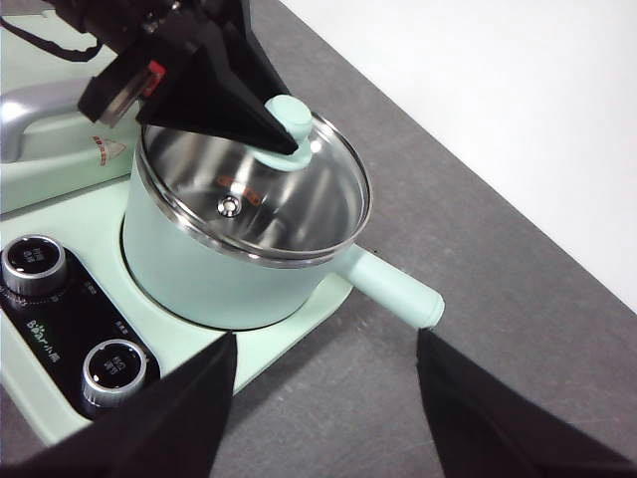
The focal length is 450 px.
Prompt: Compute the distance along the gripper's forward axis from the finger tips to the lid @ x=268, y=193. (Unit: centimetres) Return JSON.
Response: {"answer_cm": 22.1}

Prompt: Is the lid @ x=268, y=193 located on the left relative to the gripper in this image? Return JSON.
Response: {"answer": true}

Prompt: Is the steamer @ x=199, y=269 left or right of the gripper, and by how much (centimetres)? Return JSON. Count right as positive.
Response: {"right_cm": -7.5}

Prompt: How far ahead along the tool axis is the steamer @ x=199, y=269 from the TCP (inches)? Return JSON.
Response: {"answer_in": 5.4}

